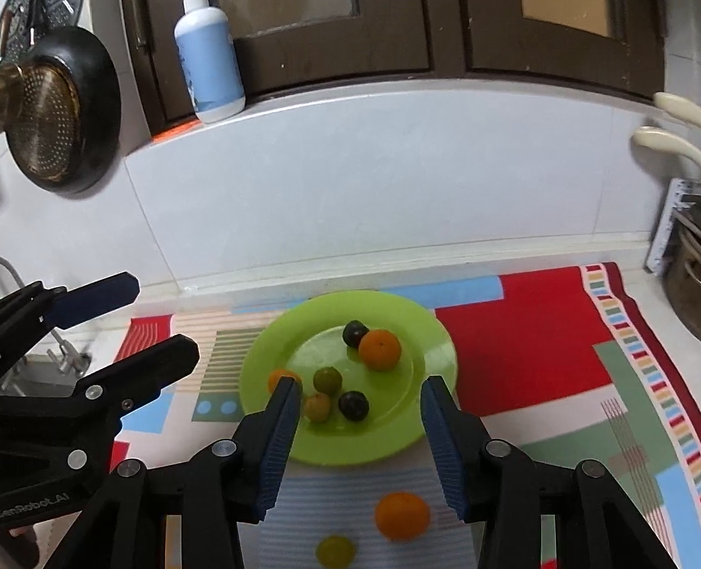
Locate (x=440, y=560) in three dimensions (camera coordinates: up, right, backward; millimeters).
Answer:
(-203, 65, -178)

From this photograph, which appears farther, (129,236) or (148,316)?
(148,316)

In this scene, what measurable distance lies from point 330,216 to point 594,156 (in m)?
0.34

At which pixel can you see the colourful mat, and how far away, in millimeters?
(530, 356), 313 millimeters

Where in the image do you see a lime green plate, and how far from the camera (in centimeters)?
(432, 334), 33.9 centimeters

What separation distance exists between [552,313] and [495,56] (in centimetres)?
32.0

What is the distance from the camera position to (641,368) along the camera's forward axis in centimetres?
26.2

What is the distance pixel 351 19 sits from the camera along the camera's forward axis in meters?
0.29

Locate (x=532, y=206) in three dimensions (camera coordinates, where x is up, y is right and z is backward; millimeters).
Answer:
(97, 221, -358)

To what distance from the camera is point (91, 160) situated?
282 millimetres

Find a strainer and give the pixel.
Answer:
(57, 112)

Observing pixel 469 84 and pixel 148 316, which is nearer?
pixel 469 84

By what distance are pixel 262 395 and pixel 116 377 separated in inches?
9.21

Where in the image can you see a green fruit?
[335, 551]

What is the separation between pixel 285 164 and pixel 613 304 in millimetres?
439

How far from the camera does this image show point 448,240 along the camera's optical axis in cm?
39.0

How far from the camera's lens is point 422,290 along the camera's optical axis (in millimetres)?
402

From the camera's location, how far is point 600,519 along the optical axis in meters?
0.04

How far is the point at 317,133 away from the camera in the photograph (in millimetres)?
313

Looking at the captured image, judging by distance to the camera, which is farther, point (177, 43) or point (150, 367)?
point (177, 43)

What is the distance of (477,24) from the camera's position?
0.28 metres
